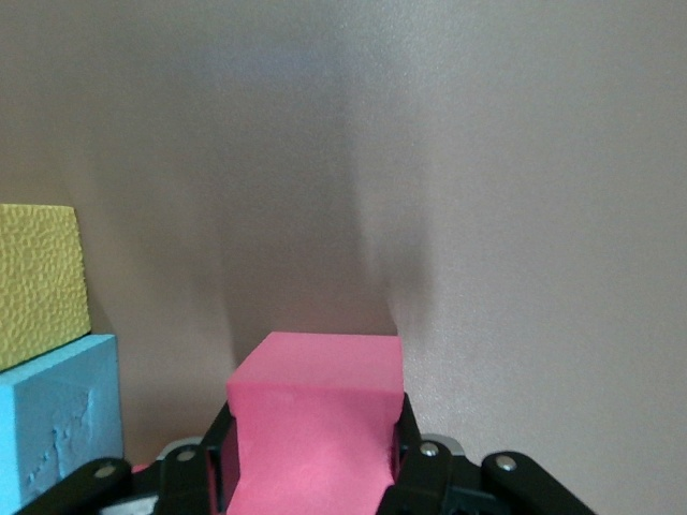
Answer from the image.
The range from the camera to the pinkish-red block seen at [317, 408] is 13.5 cm.
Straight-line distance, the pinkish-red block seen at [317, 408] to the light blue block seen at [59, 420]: 10.4 cm.
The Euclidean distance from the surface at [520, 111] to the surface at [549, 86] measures 1.6 cm.
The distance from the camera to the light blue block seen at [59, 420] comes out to 15.8 cm.
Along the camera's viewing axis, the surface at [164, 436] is 20.0 cm out.
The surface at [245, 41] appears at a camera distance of 18.1 cm.
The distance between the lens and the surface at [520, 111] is 18.1 cm.
